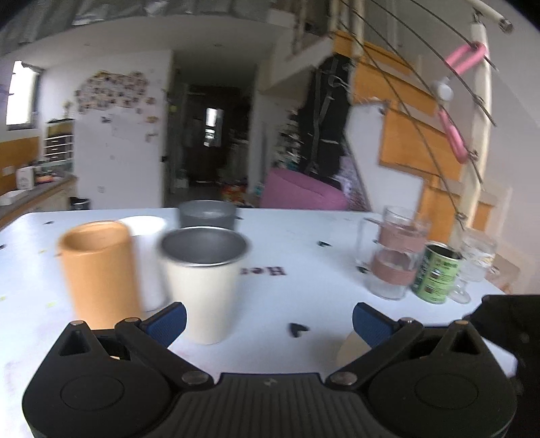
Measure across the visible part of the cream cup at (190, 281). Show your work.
True span ≈ 6.7 cm
Endpoints: (164, 275), (237, 292)
Apparent span = sqrt((237 - 164)^2 + (292 - 275)^2) = 75 px
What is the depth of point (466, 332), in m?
0.073
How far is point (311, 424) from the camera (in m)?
0.043
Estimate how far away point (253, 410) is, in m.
0.047
